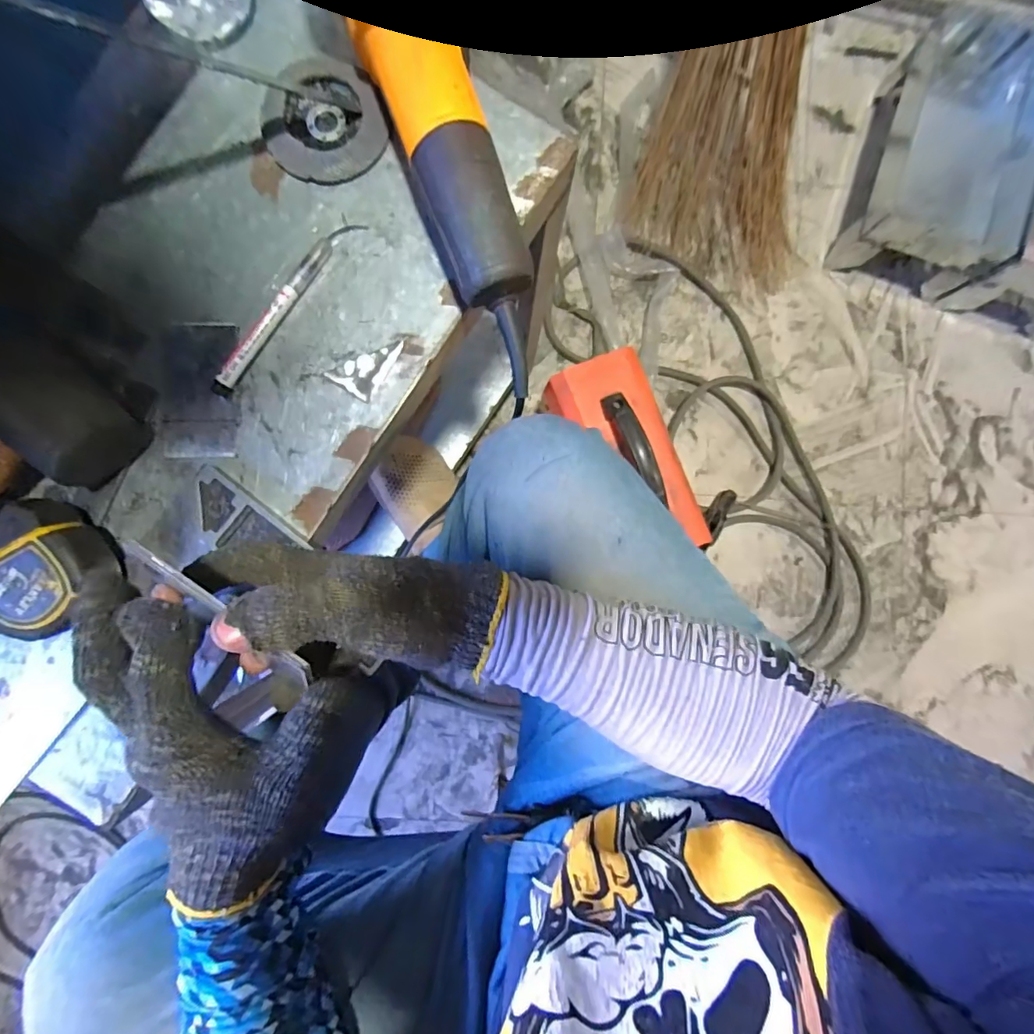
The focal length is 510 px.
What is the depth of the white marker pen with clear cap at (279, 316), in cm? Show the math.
Edges: (330, 238), (217, 392)
True size: about 14.1 cm
Size in the image = sqrt((330 - 217)^2 + (392 - 238)^2) = 191 px
Distance = focal length * true size / size in the image = 510 * 14.1 / 191 = 37.6 cm
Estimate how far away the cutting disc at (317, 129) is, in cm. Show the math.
Edges: (260, 130), (389, 130)
True size: about 9.6 cm
Size in the image = 389 - 260 = 129 px
Distance = focal length * true size / size in the image = 510 * 9.6 / 129 = 38.0 cm
